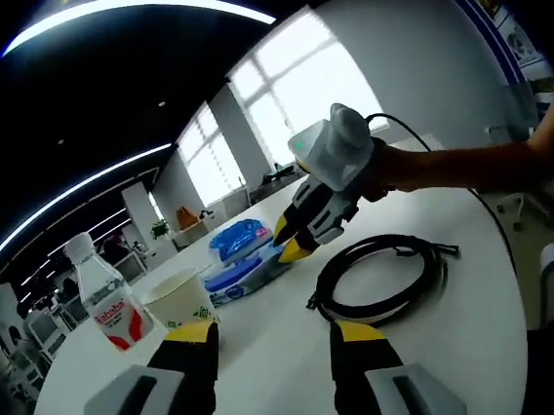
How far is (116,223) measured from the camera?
4.258 metres

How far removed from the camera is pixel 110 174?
3636mm

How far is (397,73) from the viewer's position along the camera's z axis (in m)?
1.642

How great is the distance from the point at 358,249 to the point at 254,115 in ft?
11.187

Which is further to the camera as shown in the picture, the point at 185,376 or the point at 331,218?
the point at 331,218

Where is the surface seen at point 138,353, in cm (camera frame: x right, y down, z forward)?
(-23.0, 22.9, 21.2)

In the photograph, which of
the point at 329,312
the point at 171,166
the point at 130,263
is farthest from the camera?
the point at 171,166

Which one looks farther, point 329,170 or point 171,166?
point 171,166

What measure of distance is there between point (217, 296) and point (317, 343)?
183mm

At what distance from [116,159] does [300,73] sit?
4.110 meters

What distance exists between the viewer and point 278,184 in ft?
9.429

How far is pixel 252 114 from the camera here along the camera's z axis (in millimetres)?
3215

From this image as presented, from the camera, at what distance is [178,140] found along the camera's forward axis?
4.693m

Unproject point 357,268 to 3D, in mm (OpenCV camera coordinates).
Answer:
(96, 71, 223)

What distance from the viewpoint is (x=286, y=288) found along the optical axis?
252 mm

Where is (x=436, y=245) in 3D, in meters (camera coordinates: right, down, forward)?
(0.170, 0.037, 0.168)

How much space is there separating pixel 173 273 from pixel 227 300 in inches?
16.11

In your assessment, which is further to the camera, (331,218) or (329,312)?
(331,218)

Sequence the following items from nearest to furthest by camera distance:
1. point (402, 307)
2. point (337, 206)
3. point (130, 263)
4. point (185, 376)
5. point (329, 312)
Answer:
point (185, 376) < point (402, 307) < point (329, 312) < point (337, 206) < point (130, 263)

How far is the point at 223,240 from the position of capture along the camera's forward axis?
46.9cm

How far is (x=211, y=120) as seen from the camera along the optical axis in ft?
12.377

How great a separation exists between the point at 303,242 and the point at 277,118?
305.9 cm

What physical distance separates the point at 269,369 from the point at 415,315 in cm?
13.0
